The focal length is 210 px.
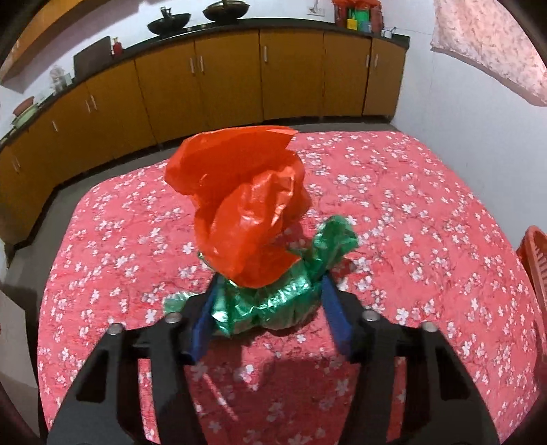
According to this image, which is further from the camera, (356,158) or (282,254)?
(356,158)

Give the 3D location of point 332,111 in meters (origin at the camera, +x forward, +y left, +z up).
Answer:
(1.364, -0.440, 0.825)

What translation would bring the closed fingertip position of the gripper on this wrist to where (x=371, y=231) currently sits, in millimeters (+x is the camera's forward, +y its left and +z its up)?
(28, -80, 28)

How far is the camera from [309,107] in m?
1.316

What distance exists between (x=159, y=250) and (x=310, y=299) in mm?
122

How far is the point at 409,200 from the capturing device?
0.591 ft

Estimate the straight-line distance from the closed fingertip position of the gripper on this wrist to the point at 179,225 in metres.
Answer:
0.094

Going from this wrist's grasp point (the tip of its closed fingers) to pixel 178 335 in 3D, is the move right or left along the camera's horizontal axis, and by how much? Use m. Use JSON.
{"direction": "left", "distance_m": 0.036}

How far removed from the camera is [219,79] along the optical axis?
103.3cm

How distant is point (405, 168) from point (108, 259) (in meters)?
0.334

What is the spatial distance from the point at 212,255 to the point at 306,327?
0.071 m

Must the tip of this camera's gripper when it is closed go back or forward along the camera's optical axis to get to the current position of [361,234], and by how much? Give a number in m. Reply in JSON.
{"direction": "forward", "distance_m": 0.026}

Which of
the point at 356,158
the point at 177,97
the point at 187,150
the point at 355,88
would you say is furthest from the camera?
the point at 355,88

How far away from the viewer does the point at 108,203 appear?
195 millimetres

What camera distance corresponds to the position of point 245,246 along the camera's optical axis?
0.270ft

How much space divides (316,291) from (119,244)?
17.3 centimetres

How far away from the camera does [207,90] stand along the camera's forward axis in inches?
41.96

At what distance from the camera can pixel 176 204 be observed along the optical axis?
186 mm

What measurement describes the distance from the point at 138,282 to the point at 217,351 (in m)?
0.081

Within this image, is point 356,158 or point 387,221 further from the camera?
point 356,158

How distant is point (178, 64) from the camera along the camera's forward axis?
2.877 feet

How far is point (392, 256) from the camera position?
5.56 inches

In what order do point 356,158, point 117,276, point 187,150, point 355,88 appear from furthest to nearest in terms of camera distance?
point 355,88 > point 356,158 > point 117,276 > point 187,150

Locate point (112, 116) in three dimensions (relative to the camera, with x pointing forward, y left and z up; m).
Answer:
(0.948, 1.048, 0.693)

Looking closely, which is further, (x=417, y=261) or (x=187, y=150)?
(x=417, y=261)

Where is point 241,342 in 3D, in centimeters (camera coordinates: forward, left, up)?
(10.8, 1.8, -6.9)

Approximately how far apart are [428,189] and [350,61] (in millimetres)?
1425
